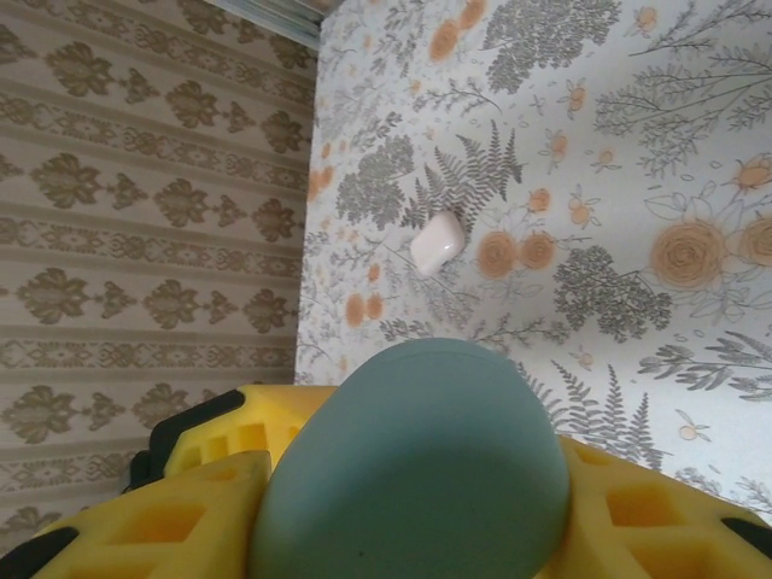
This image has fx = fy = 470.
[request] What is the depth value of the teal-blue charging case at (416, 465) in inches? Round it. Format: JSON
[reply] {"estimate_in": 3}
[request] Please report the distance between the lens and the pale pinkish-white earbud at (437, 241). (in inches) Round it. Format: JSON
[reply] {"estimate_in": 17}
[request] In this image, is the pale pinkish-white earbud at (437, 241) narrower than 1in? Format: JSON
[reply] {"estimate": false}
